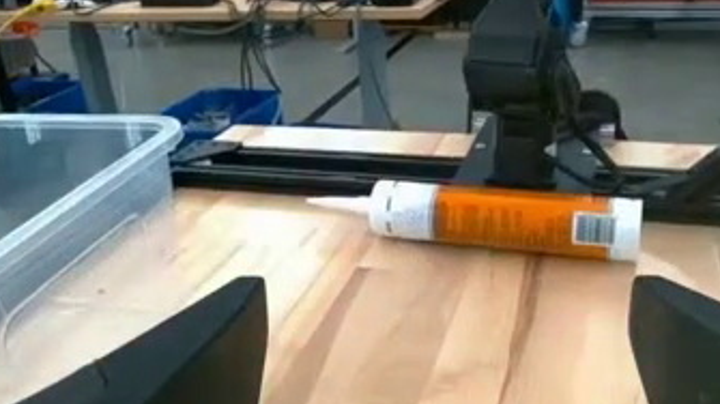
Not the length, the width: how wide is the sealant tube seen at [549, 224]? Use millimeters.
45 millimetres
